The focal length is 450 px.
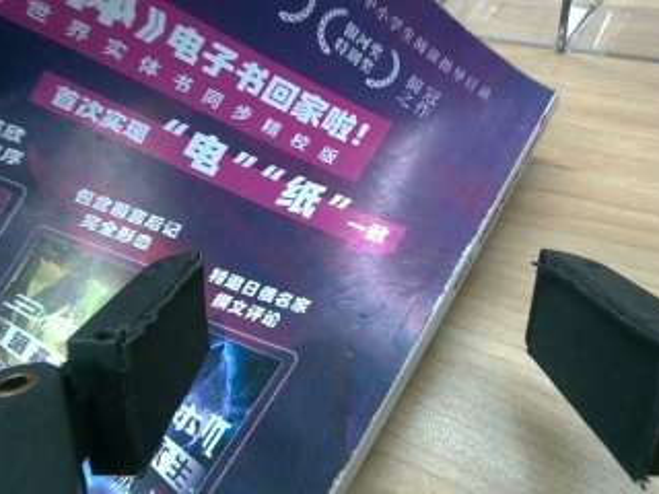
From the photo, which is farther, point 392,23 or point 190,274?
point 392,23

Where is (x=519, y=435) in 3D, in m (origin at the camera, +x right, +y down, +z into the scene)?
(0.048, 0.047, 0.112)

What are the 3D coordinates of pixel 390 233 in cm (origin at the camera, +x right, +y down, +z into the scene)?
(1.9, -0.4, 13.7)

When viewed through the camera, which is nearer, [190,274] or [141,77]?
[190,274]

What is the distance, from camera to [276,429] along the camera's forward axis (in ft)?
0.379

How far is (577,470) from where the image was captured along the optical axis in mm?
104

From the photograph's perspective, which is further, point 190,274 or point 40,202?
point 40,202

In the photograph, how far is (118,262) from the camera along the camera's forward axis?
0.128 metres

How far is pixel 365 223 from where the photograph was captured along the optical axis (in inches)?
5.42

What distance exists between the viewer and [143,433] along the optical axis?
0.062 metres

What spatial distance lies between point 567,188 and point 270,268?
0.348ft

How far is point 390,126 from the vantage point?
0.141 metres

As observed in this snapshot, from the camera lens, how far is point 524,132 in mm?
143

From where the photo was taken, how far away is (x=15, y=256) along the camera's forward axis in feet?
0.413

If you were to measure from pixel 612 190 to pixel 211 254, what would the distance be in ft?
0.437

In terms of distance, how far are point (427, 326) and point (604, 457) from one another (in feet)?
0.167

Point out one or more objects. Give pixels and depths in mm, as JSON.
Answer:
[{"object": "purple cover", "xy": [254, 194], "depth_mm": 135}]

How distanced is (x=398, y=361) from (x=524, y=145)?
0.260 feet
